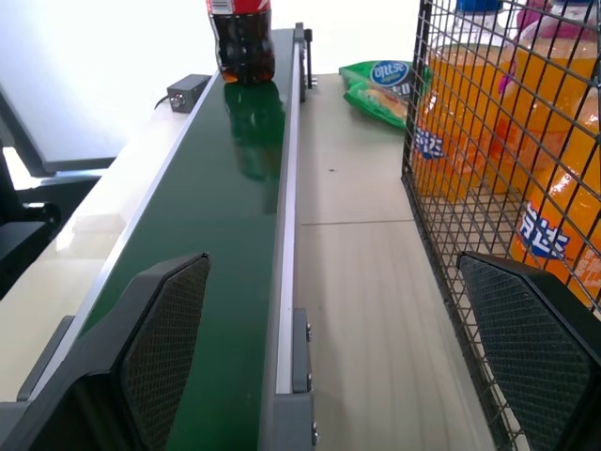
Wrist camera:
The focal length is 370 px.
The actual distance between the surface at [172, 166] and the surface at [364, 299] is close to 16 centimetres.
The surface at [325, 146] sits 43 centimetres from the camera.
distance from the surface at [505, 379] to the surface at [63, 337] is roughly 16 centimetres
